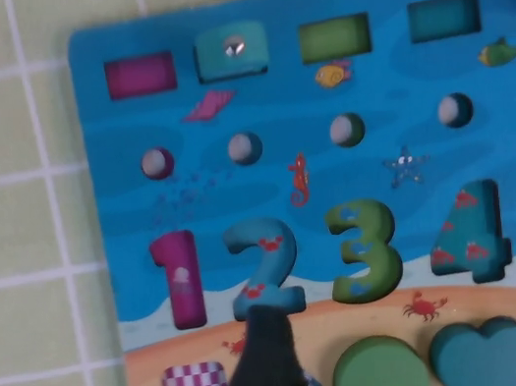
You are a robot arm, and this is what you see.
> Longest side of the teal block near 215,66 — how long?
1.0 inches
> How much is the width of the teal block near 215,66?
0.7 inches
> Tell me the distance from the camera to the teal block near 215,66.
8.2 inches
> From the board near 301,150, how far is the teal block near 215,66?
1.7 inches
